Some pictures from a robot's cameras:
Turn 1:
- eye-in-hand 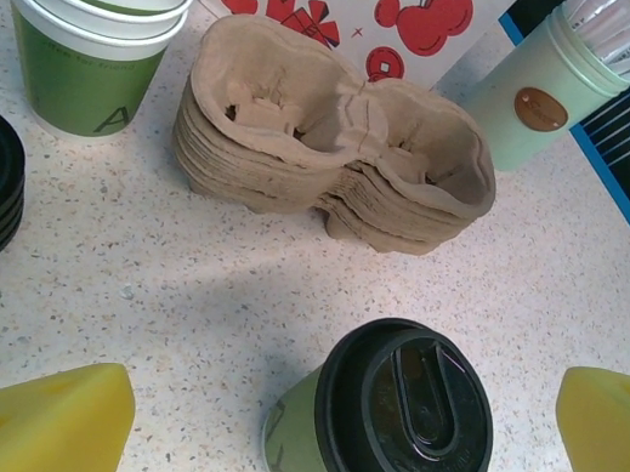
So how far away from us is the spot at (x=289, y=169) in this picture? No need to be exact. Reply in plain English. From the viewpoint of this photo, the spot at (x=289, y=169) is 27 cm away.
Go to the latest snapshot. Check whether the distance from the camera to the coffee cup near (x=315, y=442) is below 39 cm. yes
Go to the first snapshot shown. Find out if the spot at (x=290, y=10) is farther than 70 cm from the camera no
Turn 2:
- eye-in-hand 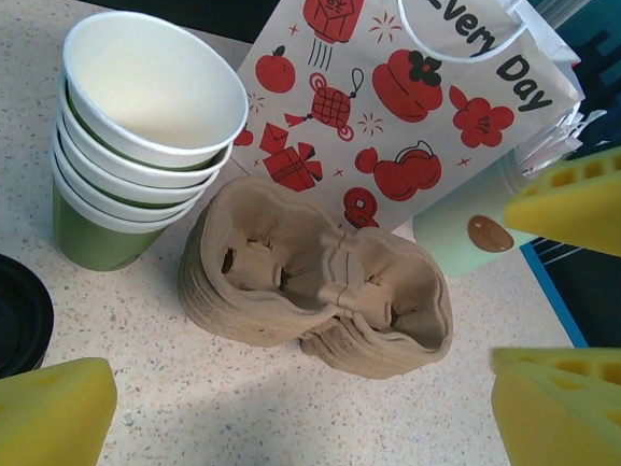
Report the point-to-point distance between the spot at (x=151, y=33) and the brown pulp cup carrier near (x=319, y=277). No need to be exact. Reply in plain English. The estimated distance from the brown pulp cup carrier near (x=319, y=277) to the spot at (x=151, y=33) is 19 cm.
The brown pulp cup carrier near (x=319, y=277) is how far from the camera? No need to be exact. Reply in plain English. Looking through the camera, the brown pulp cup carrier near (x=319, y=277) is about 30 cm away.
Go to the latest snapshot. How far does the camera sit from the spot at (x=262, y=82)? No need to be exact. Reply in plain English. The spot at (x=262, y=82) has a depth from the camera of 38 cm.
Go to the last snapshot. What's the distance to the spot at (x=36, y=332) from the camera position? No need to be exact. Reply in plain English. The spot at (x=36, y=332) lies at roughly 22 cm from the camera.
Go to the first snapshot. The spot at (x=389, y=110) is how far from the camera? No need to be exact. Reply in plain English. Along the camera's viewing axis, the spot at (x=389, y=110) is 34 cm out.
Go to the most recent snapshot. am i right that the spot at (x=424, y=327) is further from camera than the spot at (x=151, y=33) yes
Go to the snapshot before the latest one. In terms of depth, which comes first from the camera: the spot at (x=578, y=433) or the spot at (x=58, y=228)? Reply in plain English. Of the spot at (x=578, y=433) and the spot at (x=58, y=228), the lower depth value goes to the spot at (x=578, y=433).
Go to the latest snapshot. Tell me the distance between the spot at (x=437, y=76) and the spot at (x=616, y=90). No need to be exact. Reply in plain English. The distance from the spot at (x=437, y=76) to the spot at (x=616, y=90) is 52 cm.
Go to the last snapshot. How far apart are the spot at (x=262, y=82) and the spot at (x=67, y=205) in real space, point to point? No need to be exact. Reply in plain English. The real-world distance between the spot at (x=262, y=82) and the spot at (x=67, y=205) is approximately 21 cm.
